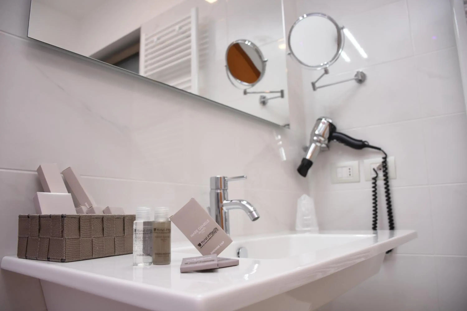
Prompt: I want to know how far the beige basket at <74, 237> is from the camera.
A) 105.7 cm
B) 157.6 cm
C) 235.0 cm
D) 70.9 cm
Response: D

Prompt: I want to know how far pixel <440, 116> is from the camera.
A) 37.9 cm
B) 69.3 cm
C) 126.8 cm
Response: C

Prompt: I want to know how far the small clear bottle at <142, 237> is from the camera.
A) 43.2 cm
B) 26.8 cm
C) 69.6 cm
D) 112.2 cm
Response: C

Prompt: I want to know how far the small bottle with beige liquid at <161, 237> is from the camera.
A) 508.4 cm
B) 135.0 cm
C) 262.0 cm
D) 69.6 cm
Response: D

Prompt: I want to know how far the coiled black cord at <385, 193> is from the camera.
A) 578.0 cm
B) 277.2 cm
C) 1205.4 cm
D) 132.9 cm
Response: D

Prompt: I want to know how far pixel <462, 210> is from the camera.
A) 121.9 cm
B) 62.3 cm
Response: A

